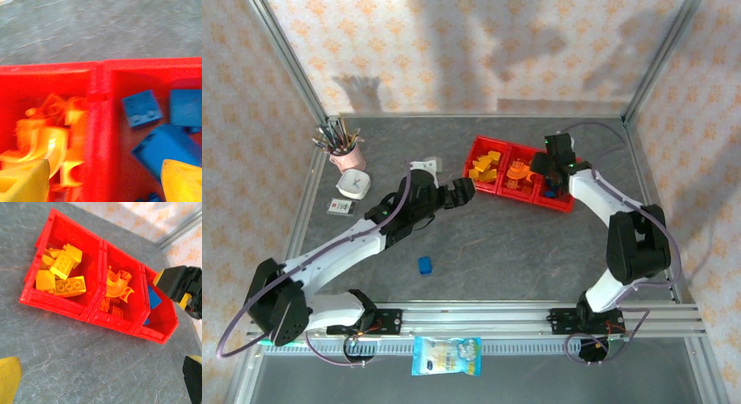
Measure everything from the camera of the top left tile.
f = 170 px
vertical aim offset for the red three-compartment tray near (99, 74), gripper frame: 1.2 inches up
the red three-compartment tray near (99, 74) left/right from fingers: 0.2 inches left
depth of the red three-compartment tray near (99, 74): 5.8 inches
